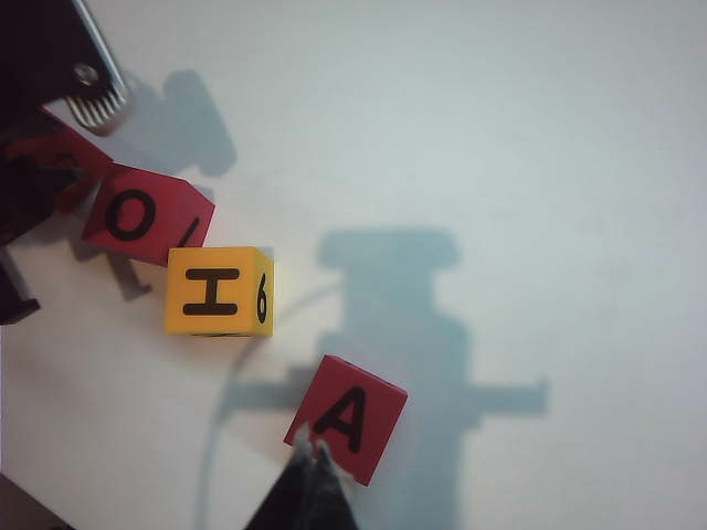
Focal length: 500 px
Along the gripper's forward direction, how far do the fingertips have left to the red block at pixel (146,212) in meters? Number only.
0.204
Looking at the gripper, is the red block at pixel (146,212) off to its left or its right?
left
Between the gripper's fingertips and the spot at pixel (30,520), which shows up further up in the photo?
the gripper's fingertips
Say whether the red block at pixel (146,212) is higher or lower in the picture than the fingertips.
higher
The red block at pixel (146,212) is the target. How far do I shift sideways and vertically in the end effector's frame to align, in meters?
left: 0.121, then down: 0.048
